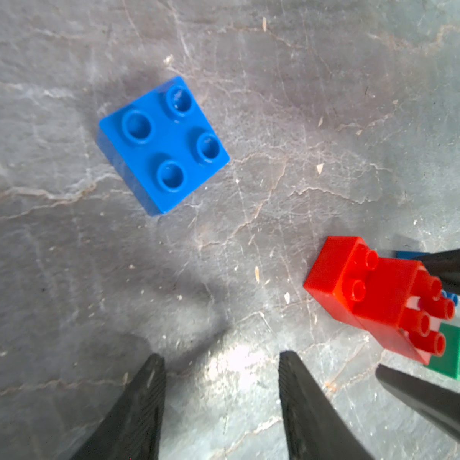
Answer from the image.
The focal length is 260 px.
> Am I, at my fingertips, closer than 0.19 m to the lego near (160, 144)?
Yes.
